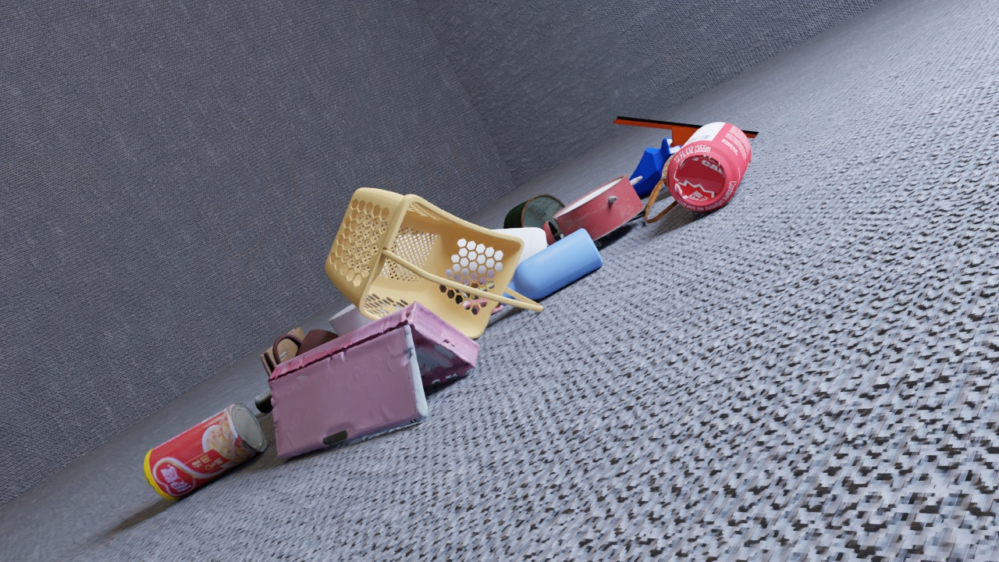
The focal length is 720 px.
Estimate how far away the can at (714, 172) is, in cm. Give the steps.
Edges: (729, 123), (687, 208)
Actual size ≈ 10.6 cm
Apparent size = sqrt((729 - 687)^2 + (208 - 123)^2) = 95 px
Distance = focal length * actual size / apparent size = 720 * 10.6 / 95 = 80.3 cm
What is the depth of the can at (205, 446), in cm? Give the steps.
Edges: (148, 483), (258, 422)
Actual size ≈ 14.8 cm
Apparent size = sqrt((258 - 148)^2 + (483 - 422)^2) = 126 px
Distance = focal length * actual size / apparent size = 720 * 14.8 / 126 = 84.6 cm
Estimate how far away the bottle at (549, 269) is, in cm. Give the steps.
Edges: (497, 230), (602, 263)
Actual size ≈ 12.4 cm
Apparent size = sqrt((602 - 497)^2 + (263 - 230)^2) = 110 px
Distance = focal length * actual size / apparent size = 720 * 12.4 / 110 = 81.2 cm
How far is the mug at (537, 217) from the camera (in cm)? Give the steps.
Edges: (505, 216), (561, 235)
Actual size ≈ 9.4 cm
Apparent size = sqrt((561 - 505)^2 + (235 - 216)^2) = 59 px
Distance = focal length * actual size / apparent size = 720 * 9.4 / 59 = 114.7 cm
